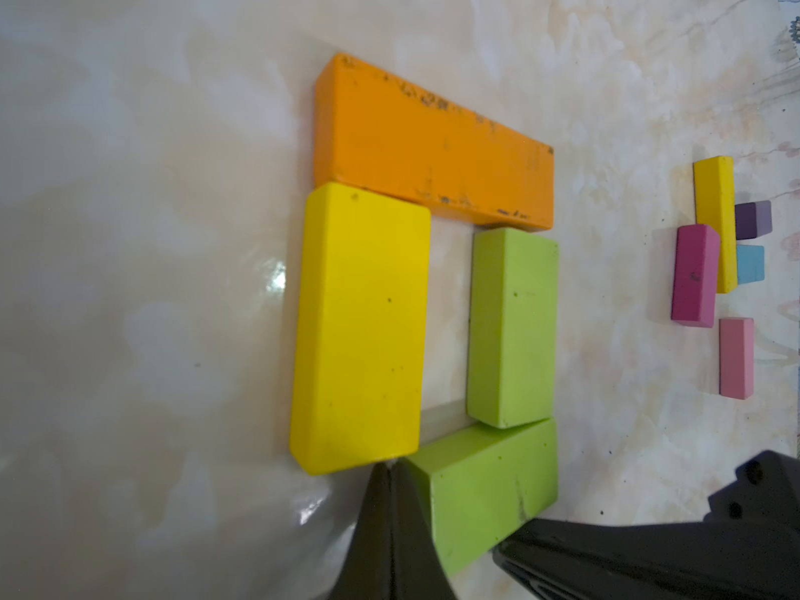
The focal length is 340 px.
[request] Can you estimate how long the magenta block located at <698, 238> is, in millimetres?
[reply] Maybe 62 millimeters.
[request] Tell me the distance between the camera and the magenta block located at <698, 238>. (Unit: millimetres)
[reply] Its depth is about 217 millimeters.
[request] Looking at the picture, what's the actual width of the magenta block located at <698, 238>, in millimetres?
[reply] Looks like 26 millimeters.
